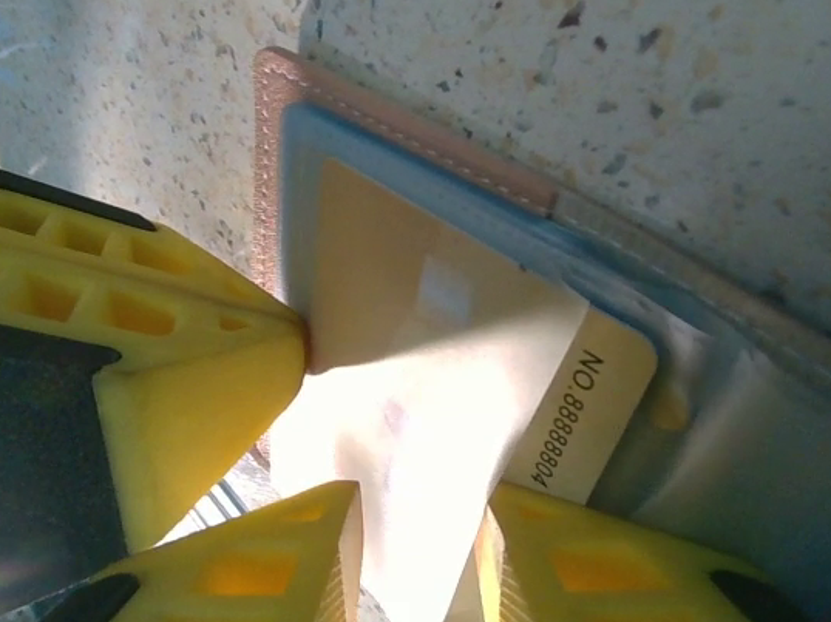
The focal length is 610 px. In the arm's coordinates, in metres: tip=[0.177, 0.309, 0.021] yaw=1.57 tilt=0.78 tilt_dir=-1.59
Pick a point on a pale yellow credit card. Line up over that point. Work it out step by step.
Pale yellow credit card: pixel (425, 343)
Where the gripper would land: (454, 485)
Offset right in the image: about -0.006 m
Offset up in the image: about 0.024 m
Image right, in the arm's axes = (cos(yaw), sin(yaw)) = (cos(1.57), sin(1.57)) = (0.001, 1.000)
Image up, in the arm's axes = (-sin(yaw), cos(yaw)) = (-1.000, 0.001)
Move = offset right * image right + offset up * image up = -0.006 * (0.001, 1.000) + 0.024 * (-1.000, 0.001) = (-0.024, -0.006) m
New position = tip + move = (0.177, 0.309) + (-0.024, -0.006) = (0.153, 0.303) m
Distance to move = sqrt((-0.024)^2 + (-0.006)^2) = 0.025 m
Lined up before the move (within 0.02 m)? 0.025 >= 0.02, so no
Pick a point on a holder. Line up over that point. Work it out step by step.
Holder: pixel (377, 119)
Where the gripper would land: (454, 485)
Offset right in the image: about -0.021 m
Offset up in the image: about 0.055 m
Image right, in the arm's axes = (cos(yaw), sin(yaw)) = (cos(1.57), sin(1.57)) = (0.001, 1.000)
Image up, in the arm's axes = (-sin(yaw), cos(yaw)) = (-1.000, 0.001)
Move = offset right * image right + offset up * image up = -0.021 * (0.001, 1.000) + 0.055 * (-1.000, 0.001) = (-0.055, -0.021) m
New position = tip + move = (0.177, 0.309) + (-0.055, -0.021) = (0.122, 0.288) m
Distance to move = sqrt((-0.055)^2 + (-0.021)^2) = 0.059 m
Lined up before the move (within 0.02 m)? 0.059 >= 0.02, so no
